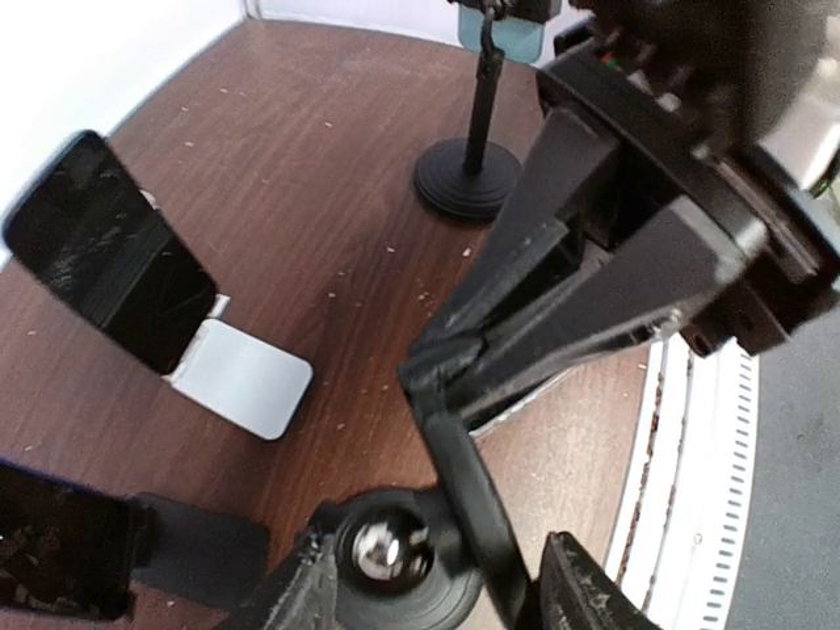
If someone wants to set a spoon beside the dark phone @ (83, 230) on the side opposite the gripper, which side, left or right, in the camera's view should they use?
a: left
b: right
a

If a tag for the gripper must sit beside it facing the dark phone, should it go on the gripper's right or left side?
a: right
b: left
b

